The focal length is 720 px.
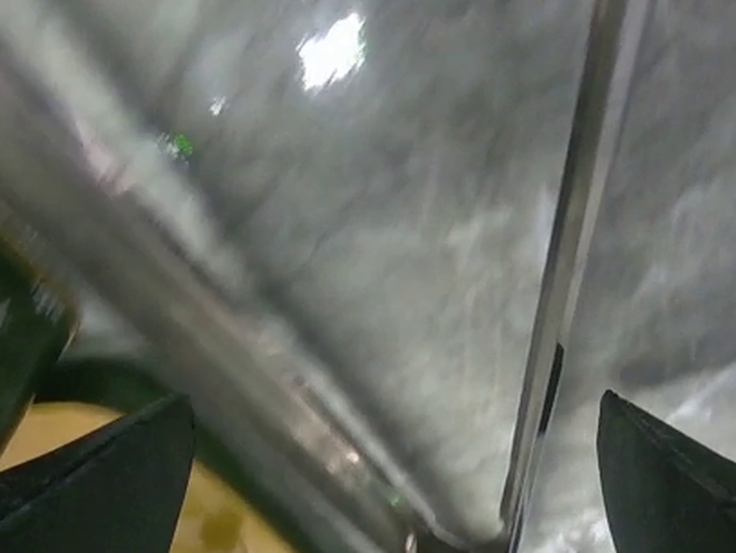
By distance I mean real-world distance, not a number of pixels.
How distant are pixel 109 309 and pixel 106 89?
0.055 meters

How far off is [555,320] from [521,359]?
0.014 metres

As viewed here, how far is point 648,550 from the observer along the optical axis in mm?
108

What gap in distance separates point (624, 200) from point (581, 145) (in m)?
0.013

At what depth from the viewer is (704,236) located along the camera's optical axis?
117mm

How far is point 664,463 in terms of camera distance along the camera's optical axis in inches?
4.02

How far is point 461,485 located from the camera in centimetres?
18.6

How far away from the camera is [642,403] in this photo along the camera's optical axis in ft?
0.492

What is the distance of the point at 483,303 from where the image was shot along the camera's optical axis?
0.449 ft

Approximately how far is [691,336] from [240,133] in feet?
0.300

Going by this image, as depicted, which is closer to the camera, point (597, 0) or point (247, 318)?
point (597, 0)

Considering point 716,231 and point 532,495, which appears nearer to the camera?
point 716,231

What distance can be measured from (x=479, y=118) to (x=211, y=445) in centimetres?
11.3

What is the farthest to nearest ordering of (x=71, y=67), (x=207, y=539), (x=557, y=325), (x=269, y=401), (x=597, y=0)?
(x=207, y=539)
(x=269, y=401)
(x=557, y=325)
(x=71, y=67)
(x=597, y=0)

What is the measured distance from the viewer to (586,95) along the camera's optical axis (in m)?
0.104

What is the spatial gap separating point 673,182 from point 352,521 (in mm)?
143

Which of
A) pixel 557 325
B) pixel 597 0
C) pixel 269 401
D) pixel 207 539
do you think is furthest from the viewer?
pixel 207 539

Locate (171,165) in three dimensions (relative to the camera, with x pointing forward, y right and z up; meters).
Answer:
(0.126, -0.034, 0.019)

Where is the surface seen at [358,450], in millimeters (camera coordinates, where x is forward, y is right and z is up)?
(181, -3, -45)

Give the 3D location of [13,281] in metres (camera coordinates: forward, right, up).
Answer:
(0.143, -0.069, -0.001)

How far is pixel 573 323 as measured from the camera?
0.136 m

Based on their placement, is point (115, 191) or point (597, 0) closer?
point (597, 0)

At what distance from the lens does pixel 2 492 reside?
0.095 metres
